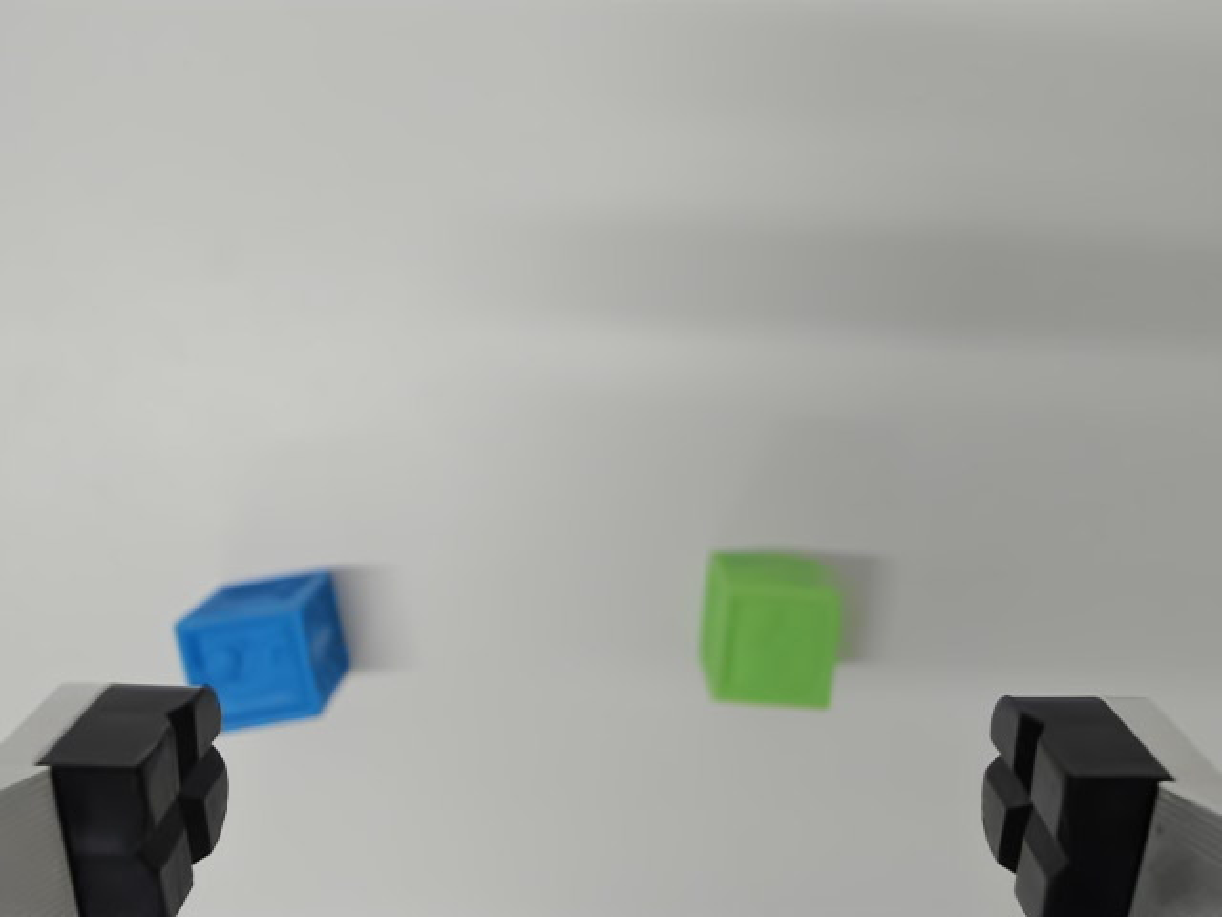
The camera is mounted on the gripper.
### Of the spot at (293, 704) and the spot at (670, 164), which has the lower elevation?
the spot at (670, 164)

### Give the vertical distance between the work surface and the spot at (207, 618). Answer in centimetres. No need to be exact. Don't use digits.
five centimetres

